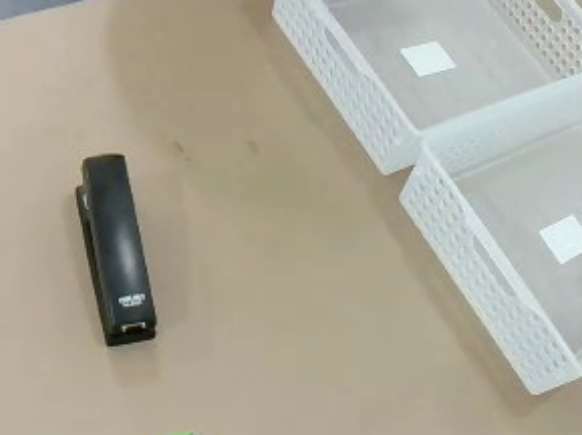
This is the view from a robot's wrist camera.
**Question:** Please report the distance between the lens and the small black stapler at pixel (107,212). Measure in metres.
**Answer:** The camera is 0.43 metres from the small black stapler at pixel (107,212).

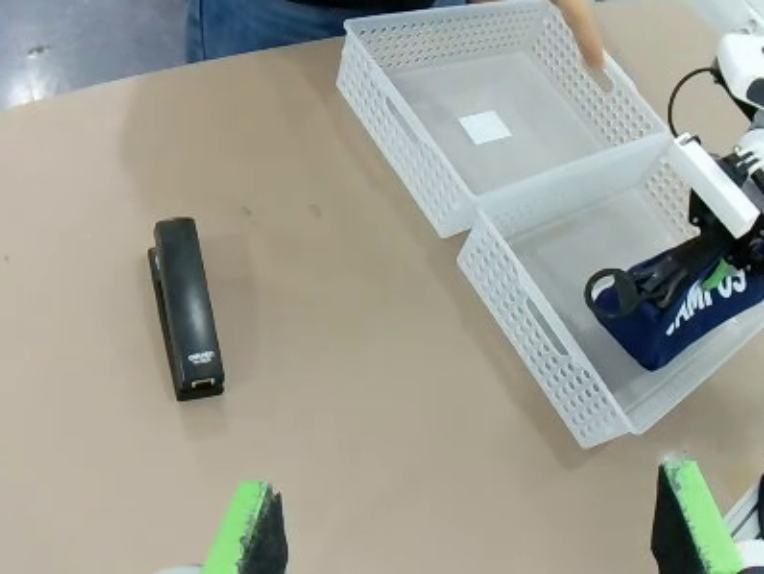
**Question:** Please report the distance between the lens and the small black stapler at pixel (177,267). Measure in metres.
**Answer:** The camera is 0.43 metres from the small black stapler at pixel (177,267).

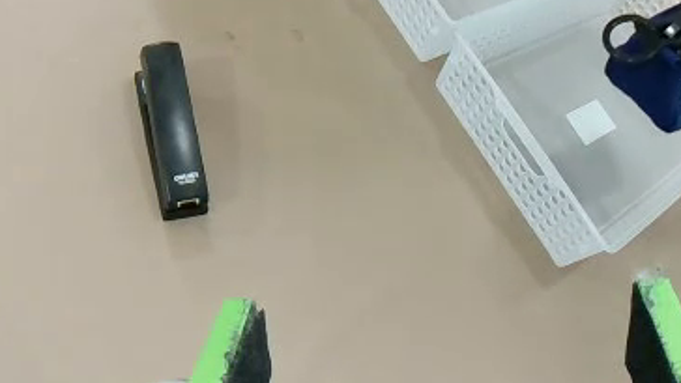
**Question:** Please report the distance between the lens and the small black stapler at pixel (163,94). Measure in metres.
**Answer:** The camera is 0.43 metres from the small black stapler at pixel (163,94).

